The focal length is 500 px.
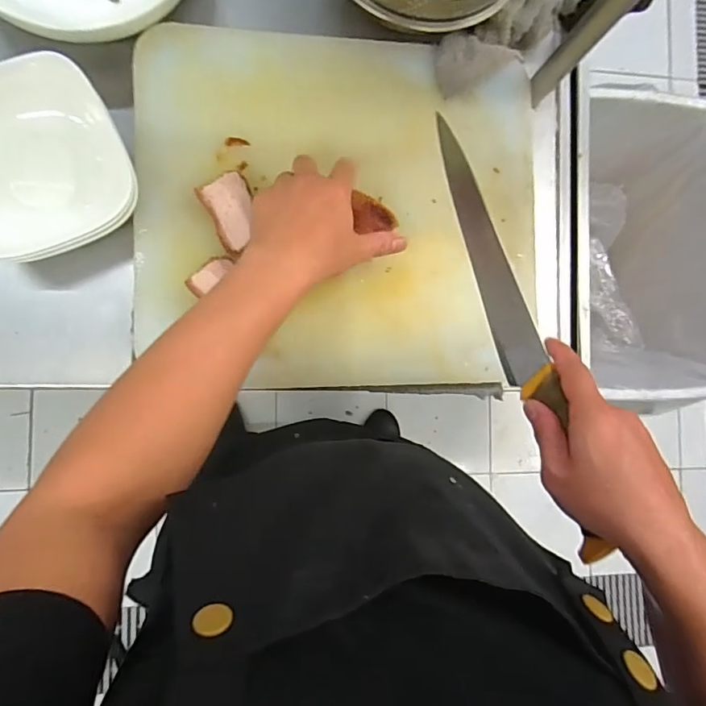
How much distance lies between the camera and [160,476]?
12.48 inches

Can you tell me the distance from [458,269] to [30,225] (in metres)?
0.396

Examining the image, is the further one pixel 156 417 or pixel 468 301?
pixel 468 301

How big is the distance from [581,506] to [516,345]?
0.434ft

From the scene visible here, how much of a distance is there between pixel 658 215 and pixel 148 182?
84.9 cm

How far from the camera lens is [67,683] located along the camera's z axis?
20.4cm

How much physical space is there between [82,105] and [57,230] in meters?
0.109

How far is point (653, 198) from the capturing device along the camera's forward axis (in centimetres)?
89.3

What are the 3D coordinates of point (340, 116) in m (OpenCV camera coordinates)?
(-0.012, -0.232, 0.492)

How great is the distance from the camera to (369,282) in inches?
19.34

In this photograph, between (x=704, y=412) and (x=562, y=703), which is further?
(x=704, y=412)

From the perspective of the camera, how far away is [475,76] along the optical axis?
0.509 m

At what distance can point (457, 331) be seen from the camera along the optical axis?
0.505 meters

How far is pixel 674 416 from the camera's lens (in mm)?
1461

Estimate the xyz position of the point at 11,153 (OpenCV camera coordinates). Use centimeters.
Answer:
(-28.9, -16.9, 42.5)

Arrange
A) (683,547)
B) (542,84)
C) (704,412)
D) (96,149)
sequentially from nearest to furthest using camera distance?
1. (683,547)
2. (96,149)
3. (542,84)
4. (704,412)

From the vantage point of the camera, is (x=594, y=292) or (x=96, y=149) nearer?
(x=96, y=149)

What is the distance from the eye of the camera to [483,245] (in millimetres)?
415

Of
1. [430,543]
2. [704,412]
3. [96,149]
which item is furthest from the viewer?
[704,412]

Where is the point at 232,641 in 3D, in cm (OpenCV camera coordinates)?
(-4.8, 11.4, 19.9)

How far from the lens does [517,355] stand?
0.399 meters

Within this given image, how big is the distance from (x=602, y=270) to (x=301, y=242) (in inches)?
28.11
